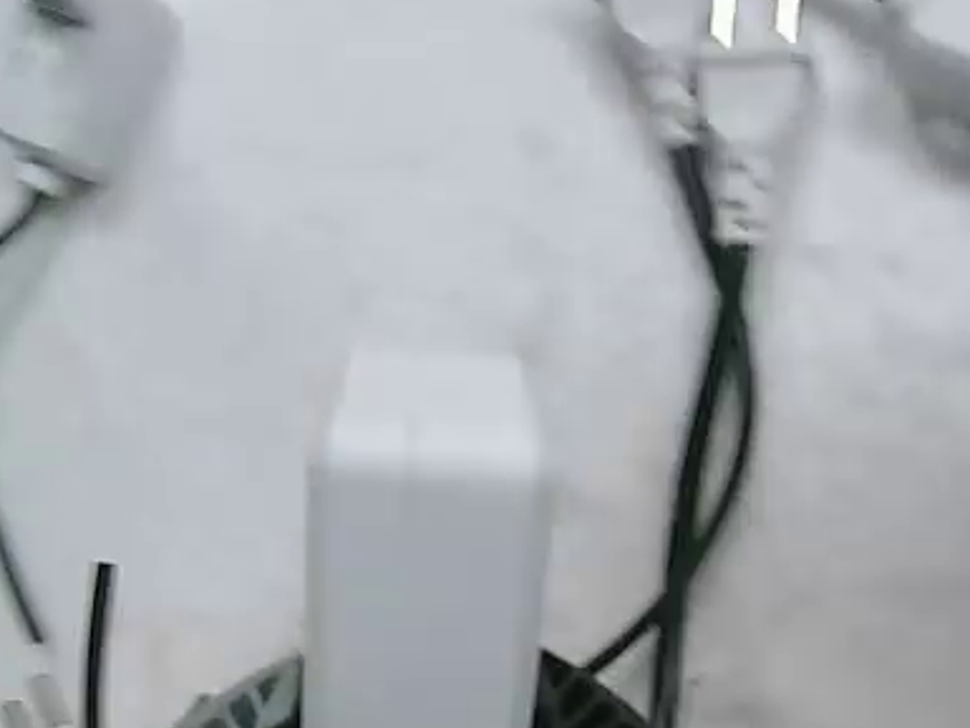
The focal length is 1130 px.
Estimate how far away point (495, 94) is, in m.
0.251
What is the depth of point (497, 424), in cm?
10.3
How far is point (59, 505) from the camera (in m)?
0.287
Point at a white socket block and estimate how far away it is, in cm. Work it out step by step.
Pixel: (429, 484)
Edges: (309, 623), (538, 632)
Apparent size = sqrt((538 - 309)^2 + (632 - 623)^2) = 229 px
Real size: about 2.1 cm
Distance = focal length * real size / apparent size = 1130 * 2.1 / 229 = 10.4 cm
